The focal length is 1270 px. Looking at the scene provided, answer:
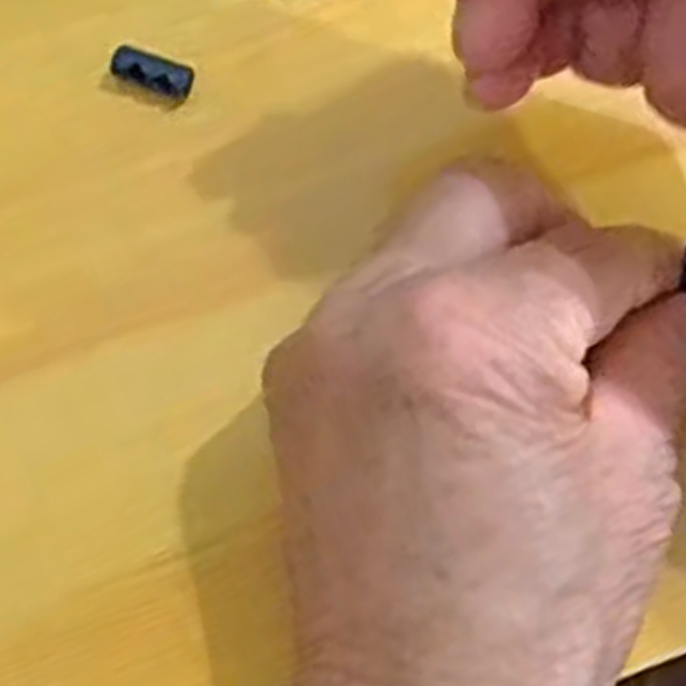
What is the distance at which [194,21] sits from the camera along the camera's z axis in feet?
0.962

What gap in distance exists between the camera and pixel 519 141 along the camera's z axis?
0.286 metres

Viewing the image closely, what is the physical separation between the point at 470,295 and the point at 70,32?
0.444ft

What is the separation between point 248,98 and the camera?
289 mm

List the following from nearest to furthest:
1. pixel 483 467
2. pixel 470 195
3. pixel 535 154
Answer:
pixel 483 467 < pixel 470 195 < pixel 535 154

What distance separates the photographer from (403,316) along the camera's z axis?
208 mm

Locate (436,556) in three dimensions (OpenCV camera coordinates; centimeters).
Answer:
(1.5, 3.4, 20.5)

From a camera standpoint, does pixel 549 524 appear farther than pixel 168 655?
No

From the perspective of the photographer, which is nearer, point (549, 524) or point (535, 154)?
point (549, 524)

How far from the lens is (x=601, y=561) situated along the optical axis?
21.5 cm

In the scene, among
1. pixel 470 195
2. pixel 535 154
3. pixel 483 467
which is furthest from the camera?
pixel 535 154

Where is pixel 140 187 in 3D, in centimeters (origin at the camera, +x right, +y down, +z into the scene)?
(-4.6, -3.5, 28.4)

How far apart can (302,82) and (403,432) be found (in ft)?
0.369

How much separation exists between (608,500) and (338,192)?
10.2cm

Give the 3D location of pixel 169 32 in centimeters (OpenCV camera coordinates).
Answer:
(-4.1, -7.3, 29.2)

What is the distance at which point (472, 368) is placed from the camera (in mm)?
204

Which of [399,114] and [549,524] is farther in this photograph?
[399,114]

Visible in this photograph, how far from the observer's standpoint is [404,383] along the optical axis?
208 mm

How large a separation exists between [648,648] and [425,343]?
0.096 m

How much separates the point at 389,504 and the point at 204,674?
0.069 m

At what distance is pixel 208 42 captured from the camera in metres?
0.292

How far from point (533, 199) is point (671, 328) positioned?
0.123 feet

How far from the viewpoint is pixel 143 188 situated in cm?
28.4
